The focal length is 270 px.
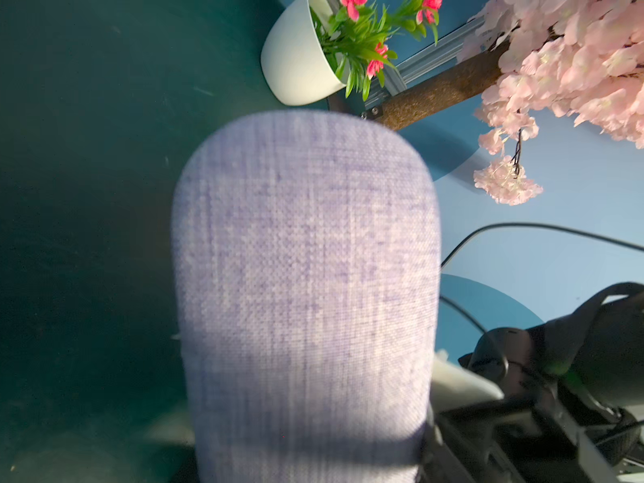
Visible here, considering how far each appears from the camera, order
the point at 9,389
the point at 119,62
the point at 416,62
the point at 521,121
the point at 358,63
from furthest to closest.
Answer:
1. the point at 416,62
2. the point at 521,121
3. the point at 358,63
4. the point at 119,62
5. the point at 9,389

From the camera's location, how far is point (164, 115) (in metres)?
0.205

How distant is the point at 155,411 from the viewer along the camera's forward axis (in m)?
0.166

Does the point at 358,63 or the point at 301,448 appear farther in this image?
the point at 358,63

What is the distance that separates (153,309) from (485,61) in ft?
1.495

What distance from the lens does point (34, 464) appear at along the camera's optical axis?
122mm

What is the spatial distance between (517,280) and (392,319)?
0.733 metres

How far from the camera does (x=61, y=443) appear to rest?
0.130 meters

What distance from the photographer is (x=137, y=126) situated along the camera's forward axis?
0.186 metres

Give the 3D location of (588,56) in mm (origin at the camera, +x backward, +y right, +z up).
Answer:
(-293, 286, 186)

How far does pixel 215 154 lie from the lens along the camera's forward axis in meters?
0.054

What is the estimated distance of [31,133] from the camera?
14.0cm

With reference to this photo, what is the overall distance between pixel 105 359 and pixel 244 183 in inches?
6.34

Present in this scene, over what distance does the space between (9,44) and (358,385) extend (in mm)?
224

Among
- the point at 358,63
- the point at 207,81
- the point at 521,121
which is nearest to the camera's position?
the point at 207,81

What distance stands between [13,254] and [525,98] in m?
0.493

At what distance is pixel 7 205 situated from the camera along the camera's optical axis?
0.423 ft

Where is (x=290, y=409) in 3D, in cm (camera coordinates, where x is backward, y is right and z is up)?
(-6.2, -0.7, -3.7)

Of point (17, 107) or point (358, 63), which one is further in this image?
point (358, 63)

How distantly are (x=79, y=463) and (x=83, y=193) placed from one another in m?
0.133

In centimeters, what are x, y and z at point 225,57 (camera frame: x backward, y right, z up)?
(-26.9, -9.5, 17.0)

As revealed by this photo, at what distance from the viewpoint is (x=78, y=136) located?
157 millimetres

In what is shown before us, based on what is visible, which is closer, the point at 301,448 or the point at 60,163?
the point at 301,448
